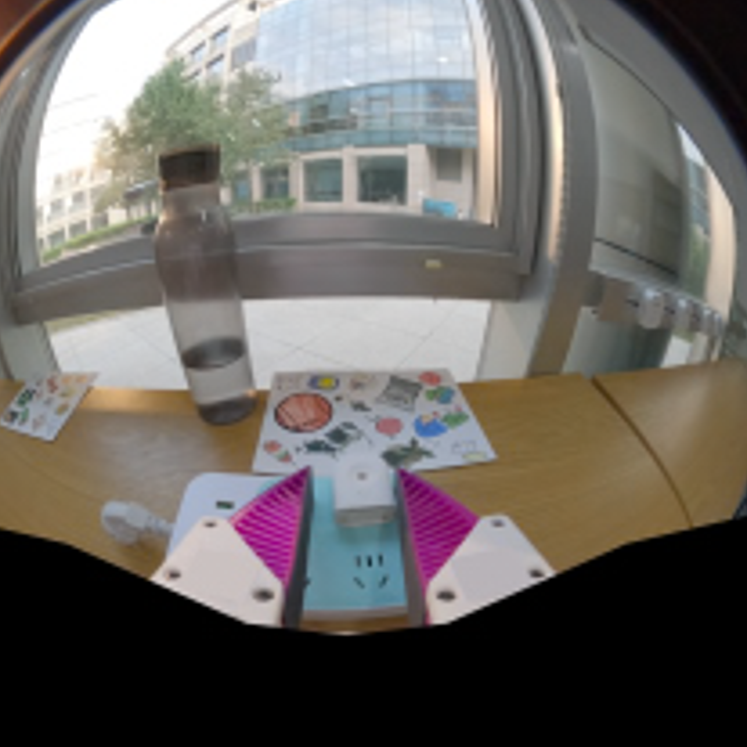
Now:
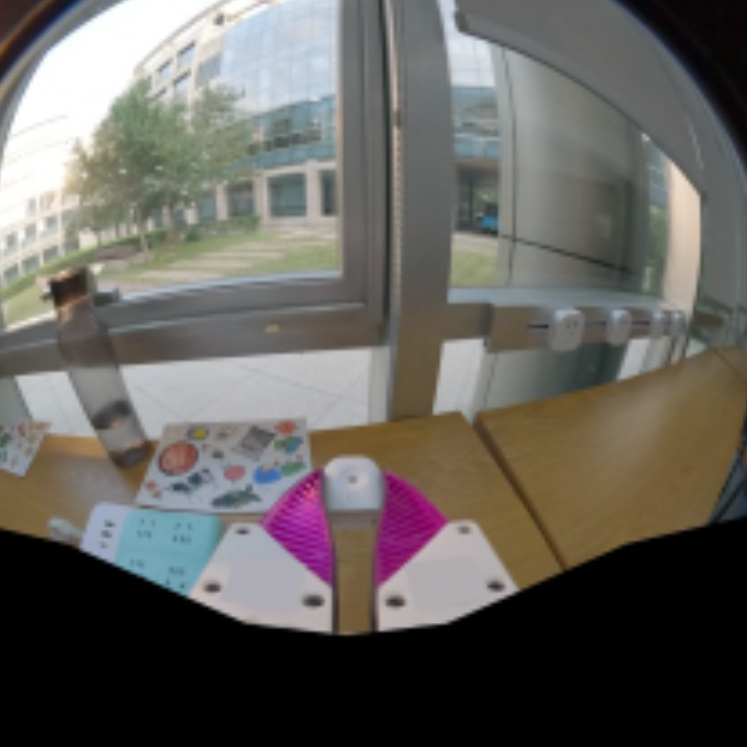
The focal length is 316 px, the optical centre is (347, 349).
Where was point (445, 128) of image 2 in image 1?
[588, 112]
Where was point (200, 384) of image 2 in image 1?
hidden
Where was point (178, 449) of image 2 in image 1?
[302, 400]
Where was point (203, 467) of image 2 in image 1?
[345, 421]
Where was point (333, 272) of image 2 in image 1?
[480, 220]
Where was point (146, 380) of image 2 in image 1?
hidden
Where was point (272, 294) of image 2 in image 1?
[426, 230]
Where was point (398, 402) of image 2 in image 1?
[538, 357]
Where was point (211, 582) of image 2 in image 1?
on the gripper
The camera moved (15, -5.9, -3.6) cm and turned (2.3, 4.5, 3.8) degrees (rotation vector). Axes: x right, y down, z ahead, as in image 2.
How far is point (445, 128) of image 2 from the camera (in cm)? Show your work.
Match in image 1: (588, 112)
Lens distortion: too large to triangulate
Depth by eye: about 26.1 cm
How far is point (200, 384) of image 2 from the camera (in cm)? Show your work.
Match in image 1: hidden, so can't triangulate
Depth by eye: about 209.4 cm
